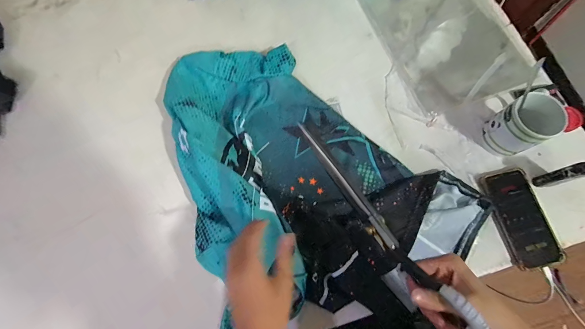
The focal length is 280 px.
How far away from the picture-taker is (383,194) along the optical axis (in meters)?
0.492

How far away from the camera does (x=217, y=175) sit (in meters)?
0.450

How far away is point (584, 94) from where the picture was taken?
1638 mm

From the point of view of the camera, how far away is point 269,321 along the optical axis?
311mm

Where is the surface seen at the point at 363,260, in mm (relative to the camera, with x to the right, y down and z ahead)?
(115, 157, 456)

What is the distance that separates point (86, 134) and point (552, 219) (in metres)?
0.904

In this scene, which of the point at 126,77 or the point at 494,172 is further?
the point at 126,77

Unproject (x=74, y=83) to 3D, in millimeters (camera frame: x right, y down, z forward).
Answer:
(-452, -167, 581)

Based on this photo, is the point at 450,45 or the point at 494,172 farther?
the point at 450,45

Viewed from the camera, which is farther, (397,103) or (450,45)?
(450,45)

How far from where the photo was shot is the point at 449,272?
12.37 inches

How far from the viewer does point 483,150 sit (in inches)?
20.77

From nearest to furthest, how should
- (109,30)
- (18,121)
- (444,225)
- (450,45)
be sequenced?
(444,225) < (18,121) < (109,30) < (450,45)

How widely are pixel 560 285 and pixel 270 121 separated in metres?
1.538

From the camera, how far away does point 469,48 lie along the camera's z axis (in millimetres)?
655

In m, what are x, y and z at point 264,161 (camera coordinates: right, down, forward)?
(-0.053, -0.007, 0.533)

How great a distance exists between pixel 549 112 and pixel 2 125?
977 millimetres

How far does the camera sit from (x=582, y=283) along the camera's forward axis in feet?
4.038

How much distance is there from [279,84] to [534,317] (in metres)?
1.494

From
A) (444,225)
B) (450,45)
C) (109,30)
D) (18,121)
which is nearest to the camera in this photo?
(444,225)

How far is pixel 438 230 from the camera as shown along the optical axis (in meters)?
0.480

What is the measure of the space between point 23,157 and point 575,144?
104.6cm

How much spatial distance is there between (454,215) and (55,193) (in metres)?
0.742
